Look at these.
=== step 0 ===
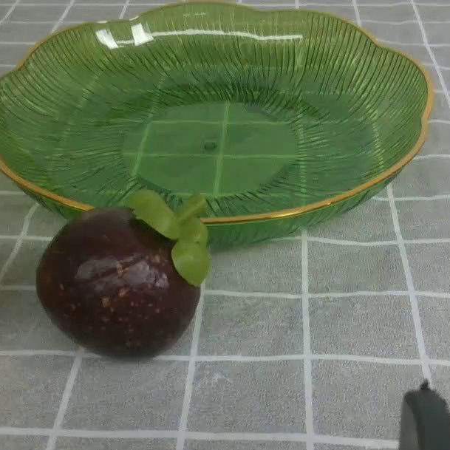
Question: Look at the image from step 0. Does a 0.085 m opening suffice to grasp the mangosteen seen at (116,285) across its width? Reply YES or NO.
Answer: YES

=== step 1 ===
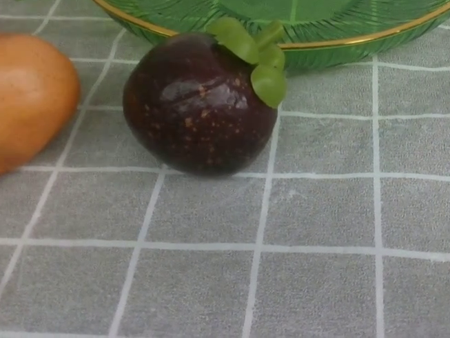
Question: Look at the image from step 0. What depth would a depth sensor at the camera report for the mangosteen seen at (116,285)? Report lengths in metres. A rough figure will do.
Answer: 0.25 m

